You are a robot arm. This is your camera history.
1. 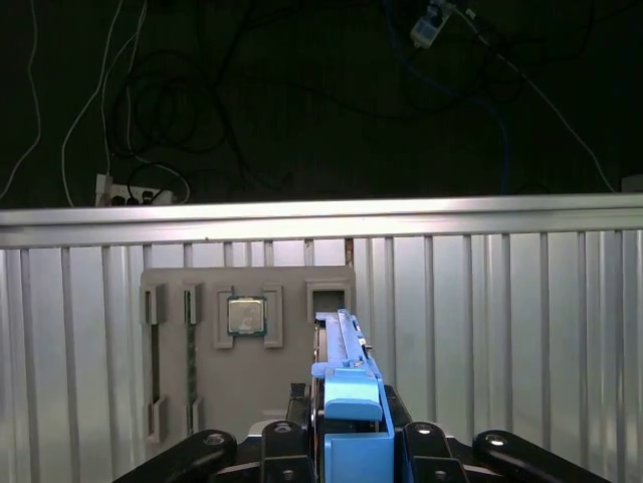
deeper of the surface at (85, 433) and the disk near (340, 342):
the surface at (85, 433)
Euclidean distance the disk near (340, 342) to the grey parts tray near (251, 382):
9.1 inches
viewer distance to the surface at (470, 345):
15.9 inches
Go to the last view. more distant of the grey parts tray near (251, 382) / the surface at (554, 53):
the surface at (554, 53)
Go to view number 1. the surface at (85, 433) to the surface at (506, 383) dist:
16.9 inches
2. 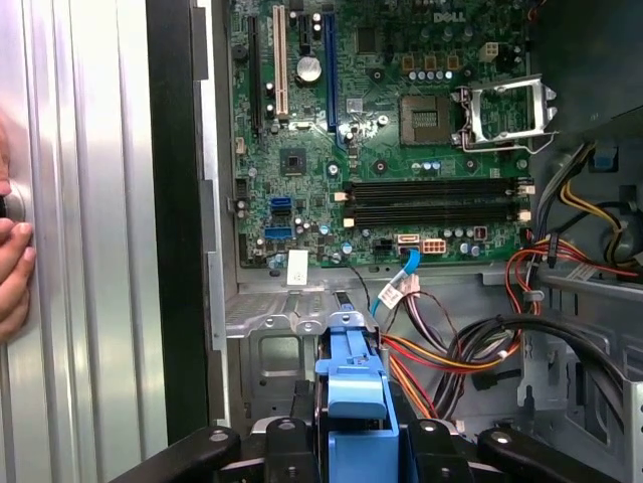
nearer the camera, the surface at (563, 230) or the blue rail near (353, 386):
the blue rail near (353, 386)
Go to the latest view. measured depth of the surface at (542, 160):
13.4 inches
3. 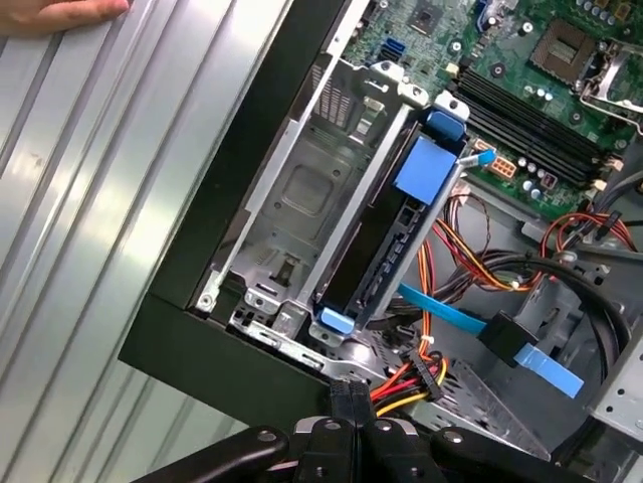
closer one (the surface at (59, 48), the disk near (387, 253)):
the disk near (387, 253)
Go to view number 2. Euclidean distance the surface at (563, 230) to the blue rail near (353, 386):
11.7 inches
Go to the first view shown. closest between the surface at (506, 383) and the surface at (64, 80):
the surface at (506, 383)
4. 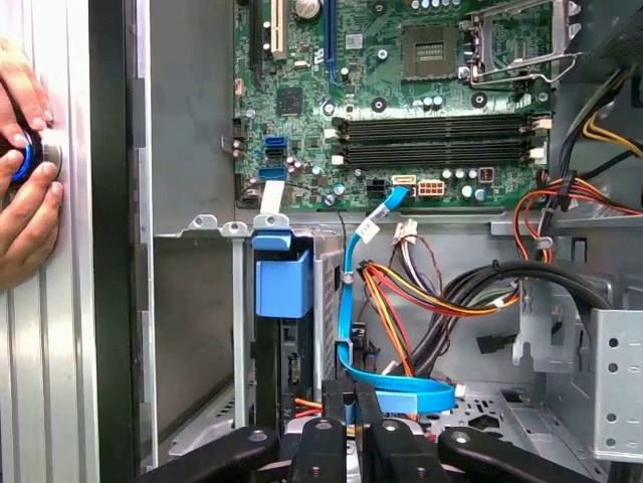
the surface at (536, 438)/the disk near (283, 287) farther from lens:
the surface at (536, 438)
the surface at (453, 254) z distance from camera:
12.6 inches
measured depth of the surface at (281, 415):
7.7 inches
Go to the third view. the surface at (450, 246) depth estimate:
11.0 inches
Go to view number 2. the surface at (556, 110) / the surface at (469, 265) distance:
5.4 inches
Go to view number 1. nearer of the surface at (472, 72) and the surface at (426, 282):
the surface at (426, 282)
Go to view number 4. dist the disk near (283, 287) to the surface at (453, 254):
7.2 inches
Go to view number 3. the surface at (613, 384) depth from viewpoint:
7.8 inches
